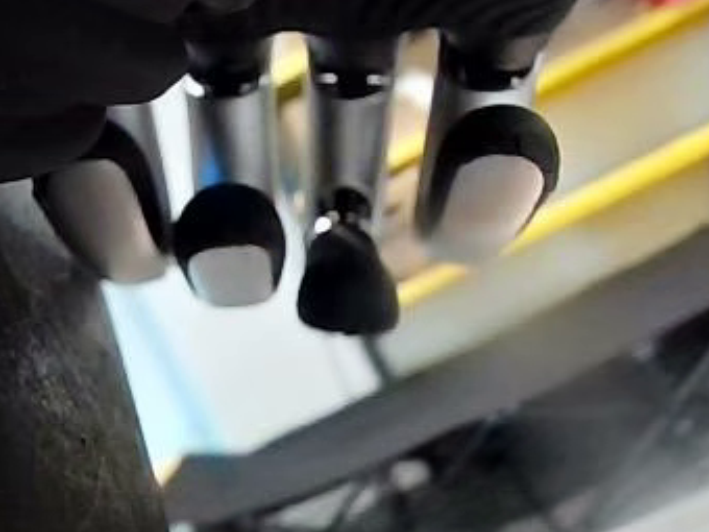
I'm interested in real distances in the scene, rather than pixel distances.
Checking: how far is point (9,272) from point (340,107)? Tell me briefly.
It comes to 68 millimetres.
Does point (9,272) sit beyond the 100 millimetres mark from the camera?
no
Tell me: point (11,209) or point (491,228), which is nearer the camera? Tell me briefly.
Point (11,209) is nearer.
Depth of point (457,163) from the viewer? Tell me briefly.
Somewhere near 118 millimetres.
How far back from the lens is point (340,107)? Tell me briefly.
Maybe 123 millimetres.
